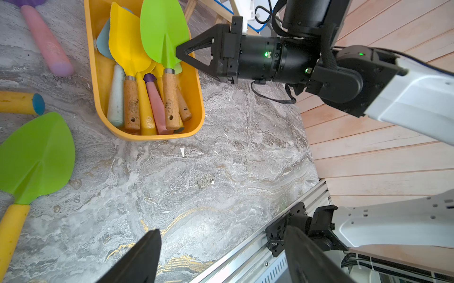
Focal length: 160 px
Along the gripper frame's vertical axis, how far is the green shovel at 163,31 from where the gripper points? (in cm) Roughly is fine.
Up by 12 cm.
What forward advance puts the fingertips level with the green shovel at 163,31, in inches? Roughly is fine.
9 in.
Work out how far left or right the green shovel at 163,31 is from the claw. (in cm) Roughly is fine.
Left by 9 cm.
